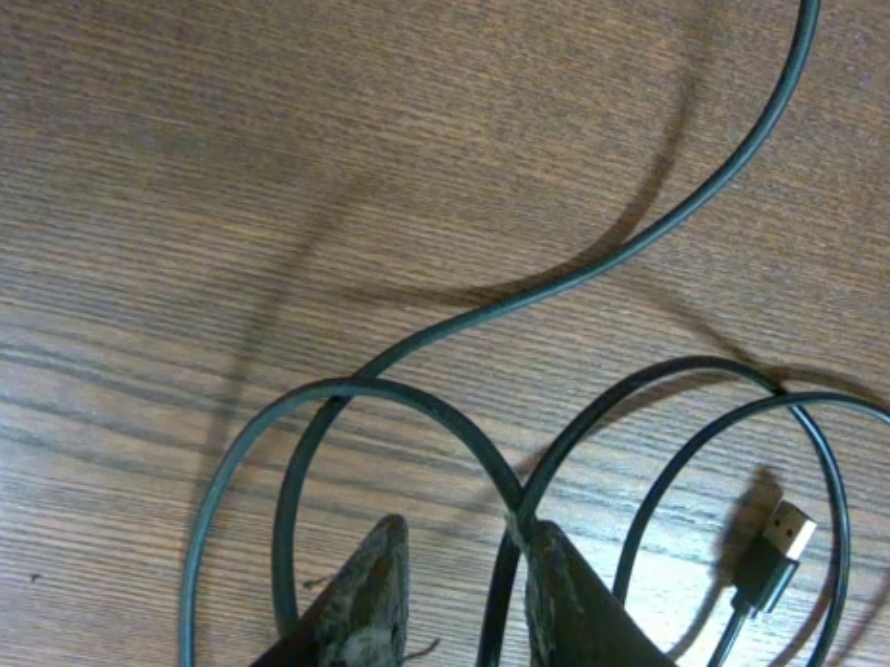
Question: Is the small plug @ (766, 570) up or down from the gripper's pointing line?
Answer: Down.

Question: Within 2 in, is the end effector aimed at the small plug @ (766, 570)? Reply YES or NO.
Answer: NO

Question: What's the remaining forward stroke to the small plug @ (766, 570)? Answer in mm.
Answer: About 60 mm.

